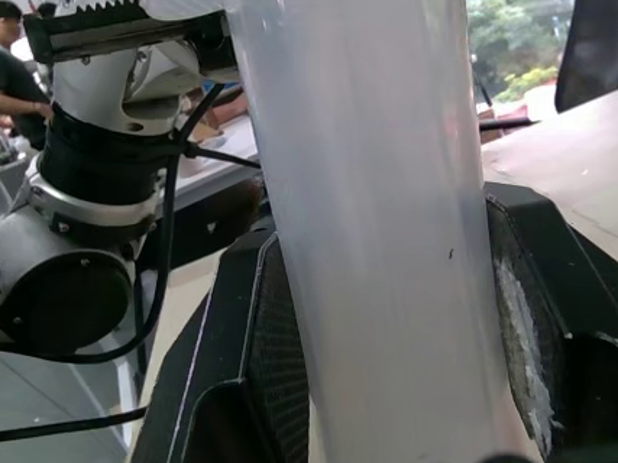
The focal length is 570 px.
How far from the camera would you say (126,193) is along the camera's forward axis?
0.302 meters

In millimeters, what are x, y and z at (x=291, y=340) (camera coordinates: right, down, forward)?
(-2, 16, 85)

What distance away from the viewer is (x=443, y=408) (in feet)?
0.279

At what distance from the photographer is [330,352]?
3.35 inches

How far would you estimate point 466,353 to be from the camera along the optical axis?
0.083 metres

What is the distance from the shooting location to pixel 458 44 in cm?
7.5

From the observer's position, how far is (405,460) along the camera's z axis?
0.286 ft

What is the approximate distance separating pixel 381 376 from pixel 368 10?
5.1cm

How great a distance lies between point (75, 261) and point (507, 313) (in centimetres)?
27.1

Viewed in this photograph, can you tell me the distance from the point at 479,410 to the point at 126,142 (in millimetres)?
240

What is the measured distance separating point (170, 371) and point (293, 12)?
4.7 cm

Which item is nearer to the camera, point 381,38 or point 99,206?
point 381,38

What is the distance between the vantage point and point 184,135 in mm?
290

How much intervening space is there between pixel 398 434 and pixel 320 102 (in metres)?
0.050

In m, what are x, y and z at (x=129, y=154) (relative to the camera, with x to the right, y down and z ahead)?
(-0.089, -0.039, 0.287)

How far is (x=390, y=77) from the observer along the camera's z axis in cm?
7.3

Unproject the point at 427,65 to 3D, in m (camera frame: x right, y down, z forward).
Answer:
(0.016, -0.022, 0.074)

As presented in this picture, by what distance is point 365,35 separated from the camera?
0.072 metres

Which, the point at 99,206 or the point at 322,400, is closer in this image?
the point at 322,400

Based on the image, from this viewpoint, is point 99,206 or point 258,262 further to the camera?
point 99,206
